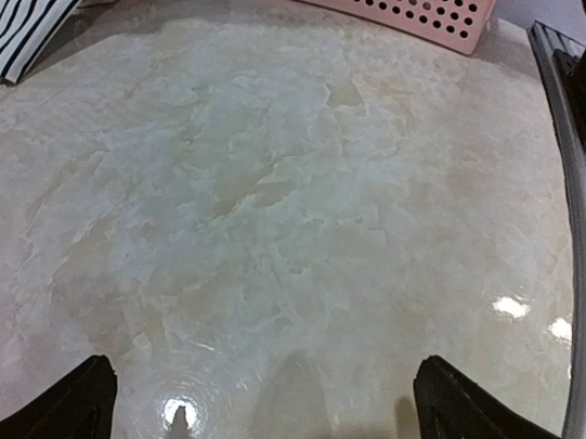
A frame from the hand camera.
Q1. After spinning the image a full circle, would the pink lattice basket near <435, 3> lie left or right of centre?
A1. right

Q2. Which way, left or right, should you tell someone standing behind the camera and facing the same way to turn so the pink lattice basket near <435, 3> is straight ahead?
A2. right

